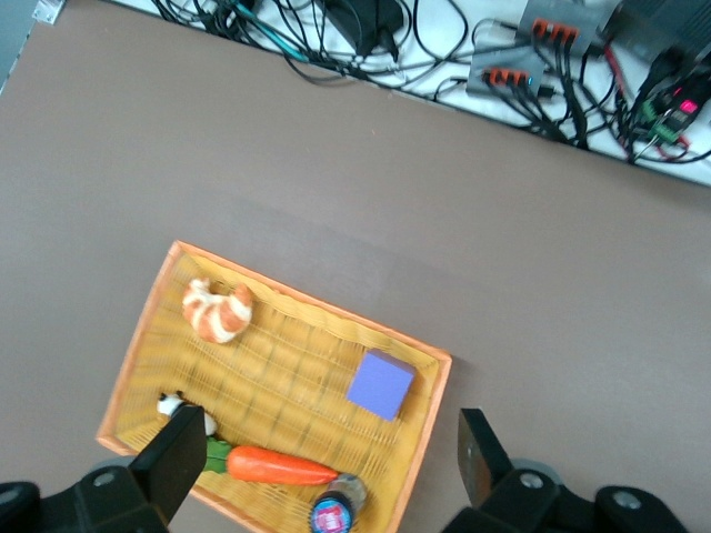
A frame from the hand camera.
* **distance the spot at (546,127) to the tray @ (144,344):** 0.607 m.
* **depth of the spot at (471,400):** 0.536 m.
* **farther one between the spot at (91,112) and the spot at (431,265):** The spot at (91,112).
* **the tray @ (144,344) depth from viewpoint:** 0.575 m.
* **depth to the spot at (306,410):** 0.568 m.
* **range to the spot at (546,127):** 0.564 m.
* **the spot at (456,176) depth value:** 0.581 m.
